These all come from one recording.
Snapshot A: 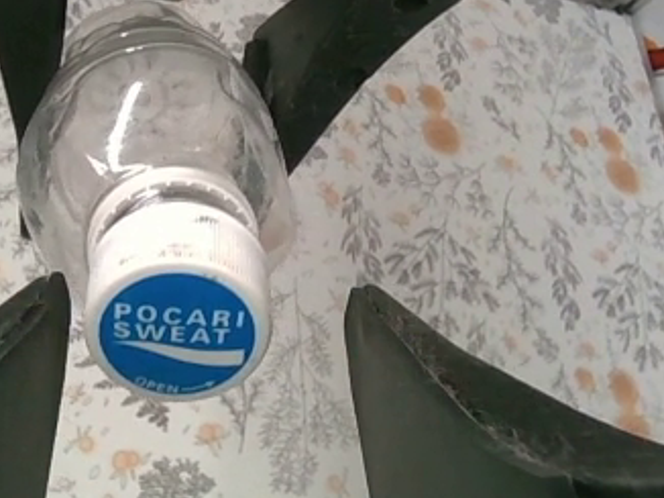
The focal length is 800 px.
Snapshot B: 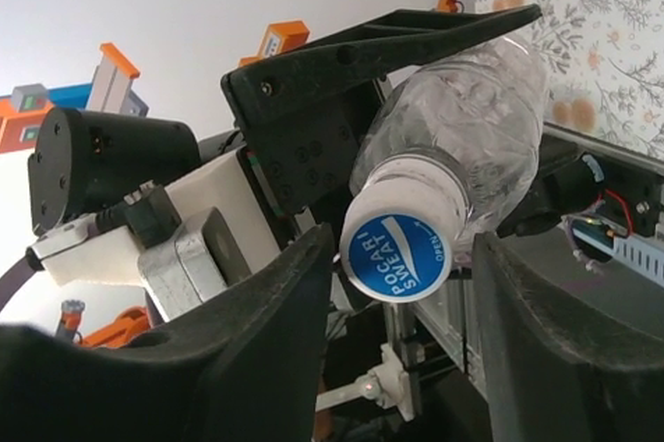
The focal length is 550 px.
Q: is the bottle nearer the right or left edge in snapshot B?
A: Right
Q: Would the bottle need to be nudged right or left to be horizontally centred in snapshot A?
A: Right
